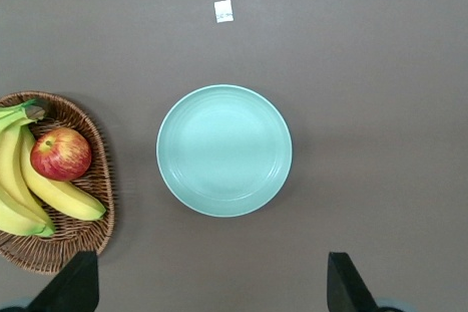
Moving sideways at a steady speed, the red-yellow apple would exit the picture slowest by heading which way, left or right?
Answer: right
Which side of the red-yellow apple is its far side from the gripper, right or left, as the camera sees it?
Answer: left
